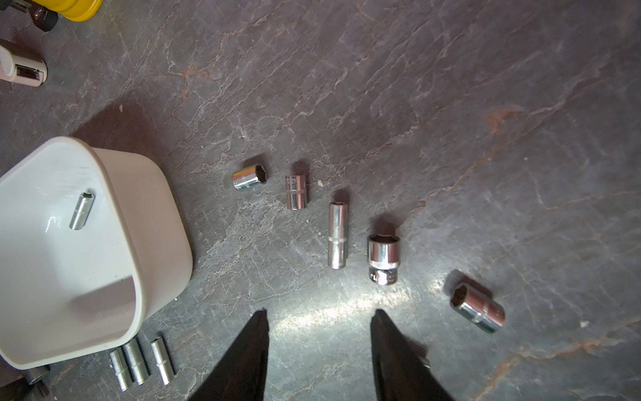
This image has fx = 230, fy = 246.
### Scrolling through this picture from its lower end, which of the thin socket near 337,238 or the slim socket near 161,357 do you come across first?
the slim socket

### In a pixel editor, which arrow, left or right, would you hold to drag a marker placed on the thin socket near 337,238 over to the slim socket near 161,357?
left

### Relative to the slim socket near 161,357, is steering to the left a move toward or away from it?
toward

